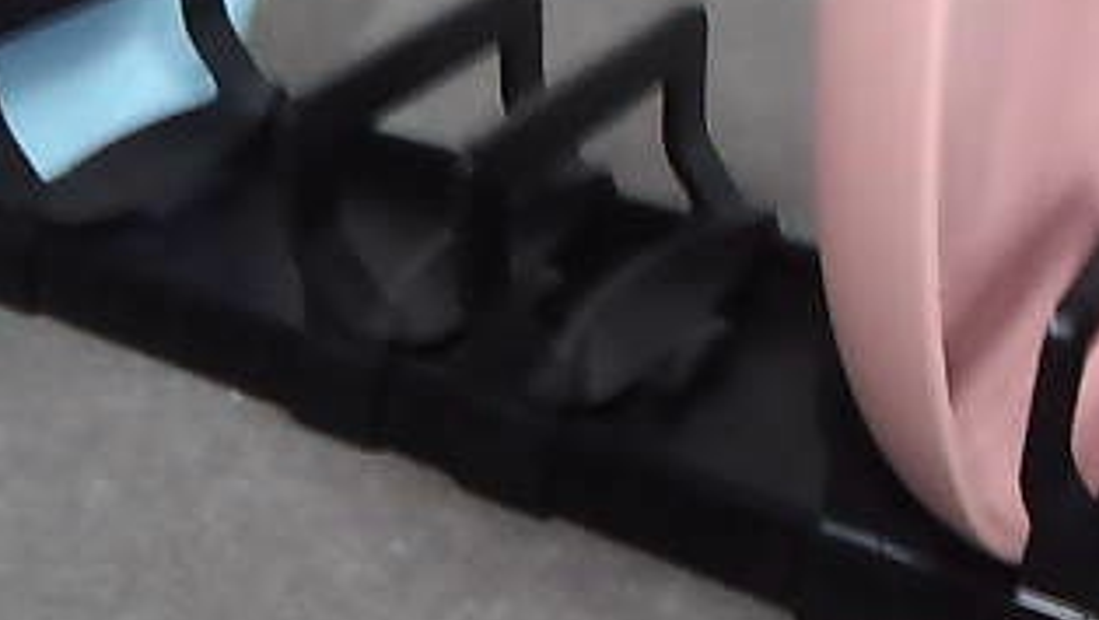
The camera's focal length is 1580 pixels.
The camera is 0.212 m above the table.
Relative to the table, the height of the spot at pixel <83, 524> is 0.000 m.
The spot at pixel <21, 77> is 0.037 m above the table.
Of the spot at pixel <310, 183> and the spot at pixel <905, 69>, the spot at pixel <905, 69> is higher.
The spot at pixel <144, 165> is 0.018 m above the table.
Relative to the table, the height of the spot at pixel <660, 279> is 0.033 m.
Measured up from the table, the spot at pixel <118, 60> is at 0.033 m.
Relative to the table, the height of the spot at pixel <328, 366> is 0.017 m.
